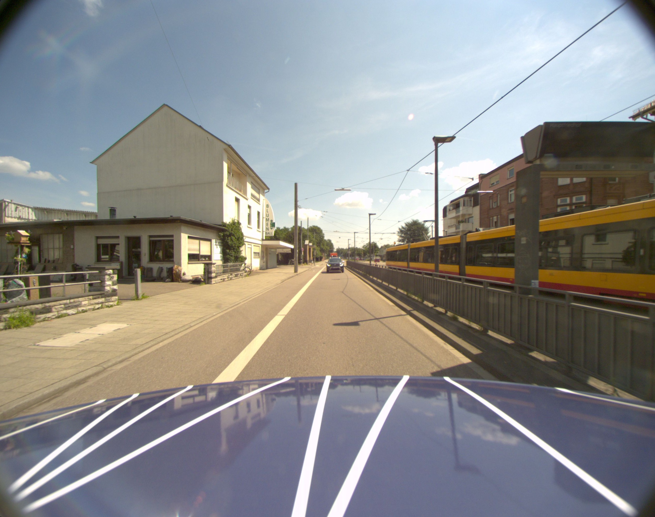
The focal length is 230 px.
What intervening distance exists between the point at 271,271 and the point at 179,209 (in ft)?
34.8

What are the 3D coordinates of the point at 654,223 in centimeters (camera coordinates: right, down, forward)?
(894, -104, 631)

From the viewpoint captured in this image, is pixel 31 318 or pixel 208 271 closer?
pixel 31 318

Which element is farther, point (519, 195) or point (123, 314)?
point (123, 314)

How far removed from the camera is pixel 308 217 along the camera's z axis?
61.9m

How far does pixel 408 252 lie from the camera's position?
2685 cm

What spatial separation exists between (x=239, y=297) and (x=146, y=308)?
3137 mm

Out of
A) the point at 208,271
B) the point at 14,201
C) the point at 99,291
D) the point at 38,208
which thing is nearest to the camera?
the point at 99,291

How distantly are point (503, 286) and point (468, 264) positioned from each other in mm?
3071

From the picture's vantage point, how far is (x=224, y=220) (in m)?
17.6

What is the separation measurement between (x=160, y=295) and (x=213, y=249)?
23.4 feet

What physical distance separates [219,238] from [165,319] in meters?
11.2

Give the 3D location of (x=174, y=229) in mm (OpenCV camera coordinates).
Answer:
(-8410, -1716, 12567)

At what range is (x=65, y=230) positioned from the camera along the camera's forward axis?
1373 centimetres

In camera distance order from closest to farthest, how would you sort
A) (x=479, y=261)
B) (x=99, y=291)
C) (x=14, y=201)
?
(x=99, y=291)
(x=479, y=261)
(x=14, y=201)

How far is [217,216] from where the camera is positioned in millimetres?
17576

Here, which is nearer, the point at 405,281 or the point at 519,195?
the point at 519,195

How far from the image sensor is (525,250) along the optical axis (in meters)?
3.36

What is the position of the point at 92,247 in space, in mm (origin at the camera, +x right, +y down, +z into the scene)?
(-13819, -805, 13439)

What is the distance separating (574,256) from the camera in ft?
27.3

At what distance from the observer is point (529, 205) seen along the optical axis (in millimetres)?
3267

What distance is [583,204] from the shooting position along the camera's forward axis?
72.9ft

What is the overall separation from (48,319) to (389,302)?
883 cm
